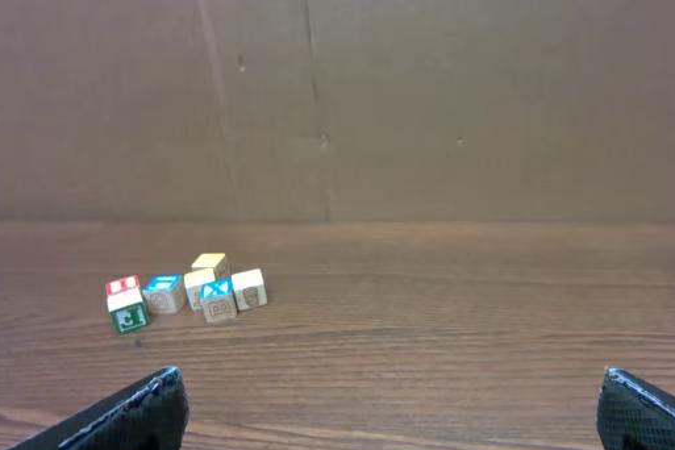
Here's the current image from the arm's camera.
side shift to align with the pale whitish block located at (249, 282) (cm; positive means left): 14.8
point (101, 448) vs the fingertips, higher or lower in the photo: lower
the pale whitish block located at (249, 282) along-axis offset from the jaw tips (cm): 31.2
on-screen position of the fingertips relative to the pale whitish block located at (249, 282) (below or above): below
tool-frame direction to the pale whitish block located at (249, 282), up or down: down
